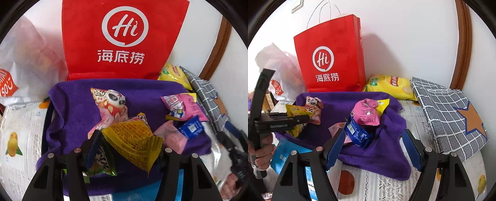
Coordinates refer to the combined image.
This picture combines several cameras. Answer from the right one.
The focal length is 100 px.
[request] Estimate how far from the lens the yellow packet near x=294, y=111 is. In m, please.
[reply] Approximately 0.159 metres
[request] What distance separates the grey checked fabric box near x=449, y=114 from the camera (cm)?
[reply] Approximately 22.7 centimetres
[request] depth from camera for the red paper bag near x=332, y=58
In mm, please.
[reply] Approximately 236 millimetres
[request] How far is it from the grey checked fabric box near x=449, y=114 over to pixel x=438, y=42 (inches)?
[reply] Approximately 12.1 inches
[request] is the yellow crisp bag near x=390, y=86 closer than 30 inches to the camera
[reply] Yep
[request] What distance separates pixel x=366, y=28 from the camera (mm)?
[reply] Approximately 274 millimetres
